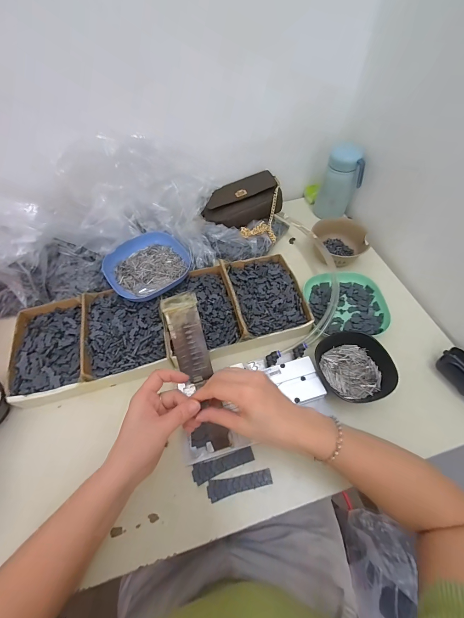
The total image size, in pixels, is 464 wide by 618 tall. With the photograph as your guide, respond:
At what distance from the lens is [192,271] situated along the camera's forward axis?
1.698ft

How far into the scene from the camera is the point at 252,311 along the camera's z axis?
1.550 ft

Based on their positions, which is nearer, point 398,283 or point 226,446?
point 226,446

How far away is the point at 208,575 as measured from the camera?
0.41m

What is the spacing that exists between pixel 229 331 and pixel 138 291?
0.18 metres

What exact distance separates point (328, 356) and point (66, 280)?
0.48 meters

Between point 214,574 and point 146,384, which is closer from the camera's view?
point 146,384

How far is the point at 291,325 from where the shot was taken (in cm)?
46.5

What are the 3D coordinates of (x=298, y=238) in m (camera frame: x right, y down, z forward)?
(0.150, -0.157, 0.619)

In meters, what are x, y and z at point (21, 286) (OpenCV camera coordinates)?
(-0.385, -0.041, 0.504)

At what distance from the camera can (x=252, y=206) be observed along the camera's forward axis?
1.919 ft

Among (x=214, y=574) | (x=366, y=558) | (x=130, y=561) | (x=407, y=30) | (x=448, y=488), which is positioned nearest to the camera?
(x=448, y=488)

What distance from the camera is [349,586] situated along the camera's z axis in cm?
45.7

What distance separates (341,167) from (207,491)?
0.62 m

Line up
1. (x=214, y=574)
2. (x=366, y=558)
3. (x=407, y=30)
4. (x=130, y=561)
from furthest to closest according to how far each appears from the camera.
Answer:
(x=366, y=558), (x=407, y=30), (x=214, y=574), (x=130, y=561)

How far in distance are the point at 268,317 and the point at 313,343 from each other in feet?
0.28

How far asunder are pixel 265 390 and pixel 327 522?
38.0 cm

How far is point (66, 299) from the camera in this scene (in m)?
0.49

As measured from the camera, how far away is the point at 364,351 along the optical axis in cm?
43.9

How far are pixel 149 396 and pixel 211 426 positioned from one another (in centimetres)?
11.9

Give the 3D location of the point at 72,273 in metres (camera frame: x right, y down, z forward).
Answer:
(-0.292, -0.065, 0.505)

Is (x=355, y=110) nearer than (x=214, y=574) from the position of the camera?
No

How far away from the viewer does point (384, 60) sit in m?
0.50
